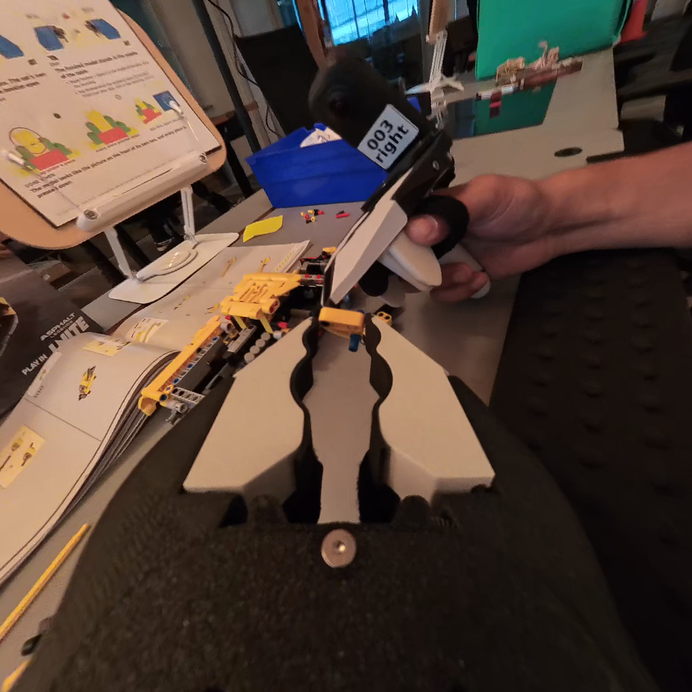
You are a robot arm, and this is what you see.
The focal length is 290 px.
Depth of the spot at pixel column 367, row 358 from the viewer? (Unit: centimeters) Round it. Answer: about 25 centimeters
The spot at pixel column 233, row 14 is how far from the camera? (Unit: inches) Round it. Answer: about 150 inches
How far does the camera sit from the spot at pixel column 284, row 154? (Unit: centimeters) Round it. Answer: about 52 centimeters
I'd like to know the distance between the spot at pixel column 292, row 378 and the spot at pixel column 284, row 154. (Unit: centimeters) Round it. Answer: about 56 centimeters
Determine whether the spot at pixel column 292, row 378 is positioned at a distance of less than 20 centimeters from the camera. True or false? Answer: true
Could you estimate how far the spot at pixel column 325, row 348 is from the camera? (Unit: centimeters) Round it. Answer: about 28 centimeters
